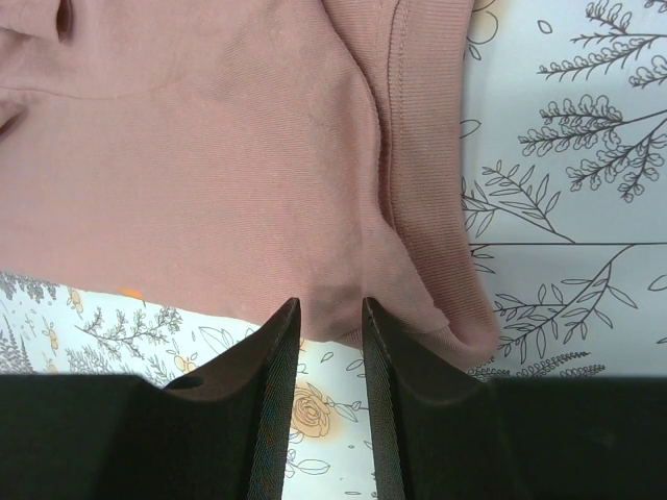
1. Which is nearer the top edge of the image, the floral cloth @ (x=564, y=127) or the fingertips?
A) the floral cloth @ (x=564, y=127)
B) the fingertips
A) the floral cloth @ (x=564, y=127)
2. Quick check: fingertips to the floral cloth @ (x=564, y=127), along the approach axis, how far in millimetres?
20 millimetres
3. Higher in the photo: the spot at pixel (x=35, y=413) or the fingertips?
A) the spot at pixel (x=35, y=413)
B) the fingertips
B) the fingertips
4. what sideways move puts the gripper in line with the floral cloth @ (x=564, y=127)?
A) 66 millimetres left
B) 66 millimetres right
B) 66 millimetres right
